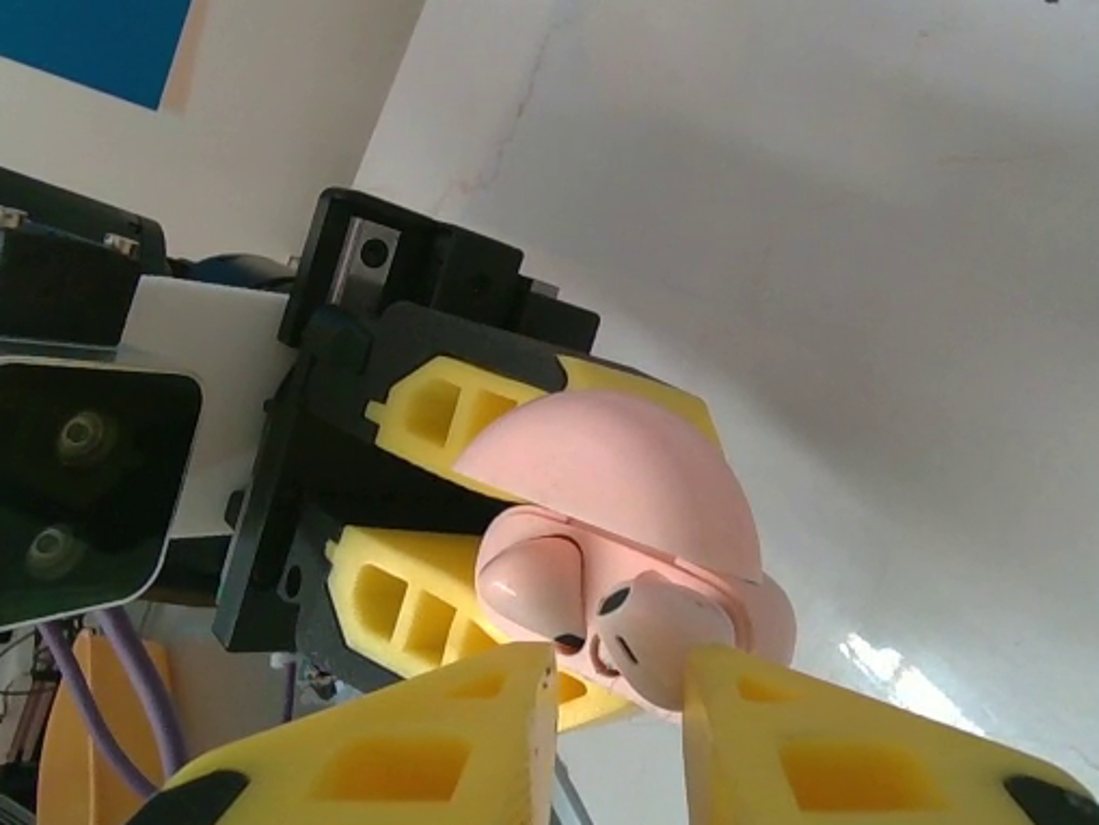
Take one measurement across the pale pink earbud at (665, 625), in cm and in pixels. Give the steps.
Physical size ≈ 1.4 cm
Opposite edges: (630, 683), (688, 589)
Size in pixels = sqrt((688 - 630)^2 + (683 - 589)^2) = 110 px
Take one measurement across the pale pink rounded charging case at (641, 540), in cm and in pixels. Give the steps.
Physical size ≈ 4.0 cm
Opposite edges: (489, 612), (743, 492)
Size in pixels = sqrt((743 - 489)^2 + (612 - 492)^2) = 281 px
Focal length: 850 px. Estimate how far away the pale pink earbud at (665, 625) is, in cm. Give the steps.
Depth = focal length * physical size / size in pixels = 850 * 1.4 / 110 = 10.8 cm
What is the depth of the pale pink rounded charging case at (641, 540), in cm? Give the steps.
Depth = focal length * physical size / size in pixels = 850 * 4.0 / 281 = 12.1 cm
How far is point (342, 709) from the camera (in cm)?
7.3
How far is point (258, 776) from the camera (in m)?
0.062
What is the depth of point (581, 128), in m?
0.396
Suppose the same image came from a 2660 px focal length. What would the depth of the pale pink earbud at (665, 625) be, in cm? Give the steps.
Depth = focal length * physical size / size in pixels = 2660 * 1.4 / 110 = 33.9 cm
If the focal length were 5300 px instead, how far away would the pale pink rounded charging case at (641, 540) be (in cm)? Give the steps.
Depth = focal length * physical size / size in pixels = 5300 * 4.0 / 281 = 75.4 cm
